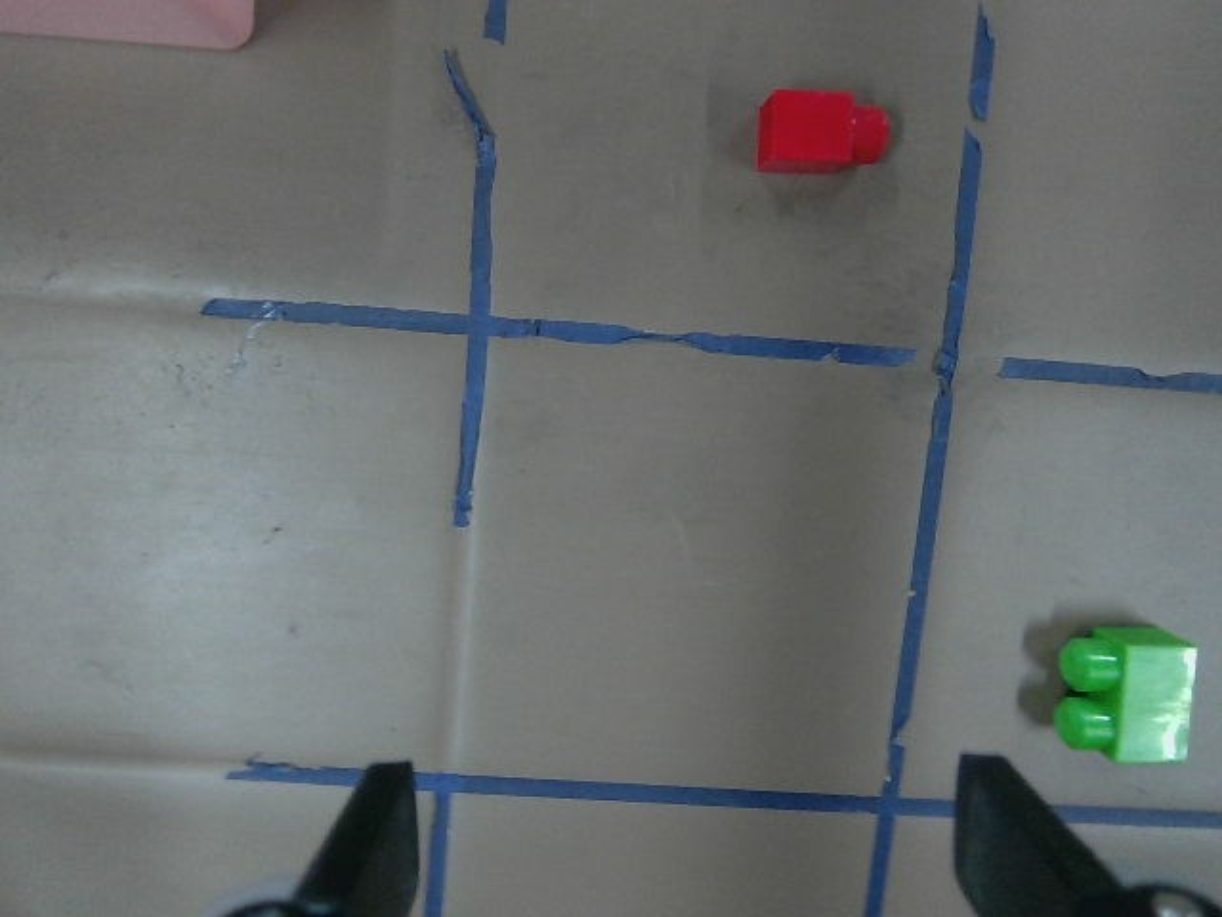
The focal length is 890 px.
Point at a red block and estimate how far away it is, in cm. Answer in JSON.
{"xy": [812, 132], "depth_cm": 39.8}
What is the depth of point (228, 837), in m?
0.469
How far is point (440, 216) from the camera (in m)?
0.428
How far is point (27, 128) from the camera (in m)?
0.416
